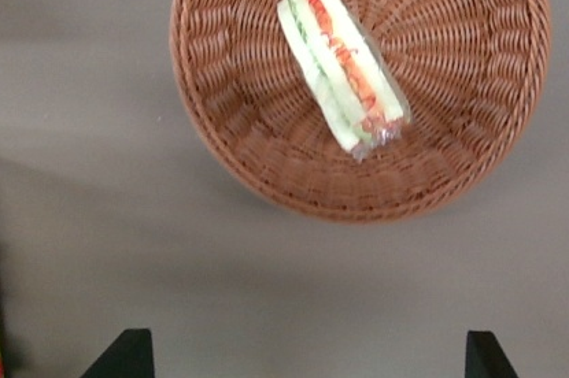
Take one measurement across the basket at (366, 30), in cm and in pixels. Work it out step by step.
True span ≈ 28.8 cm
Edges: (170, 30), (549, 30)
Span in the image = 549 - 170 = 379 px
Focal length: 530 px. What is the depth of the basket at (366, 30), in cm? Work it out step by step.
Distance from the camera = focal length * true span / span in the image = 530 * 28.8 / 379 = 40.3 cm
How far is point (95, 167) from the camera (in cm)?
50.0
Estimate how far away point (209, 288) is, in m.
0.544
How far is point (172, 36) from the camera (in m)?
0.408
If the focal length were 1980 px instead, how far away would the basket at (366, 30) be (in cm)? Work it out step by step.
Distance from the camera = focal length * true span / span in the image = 1980 * 28.8 / 379 = 150.5 cm
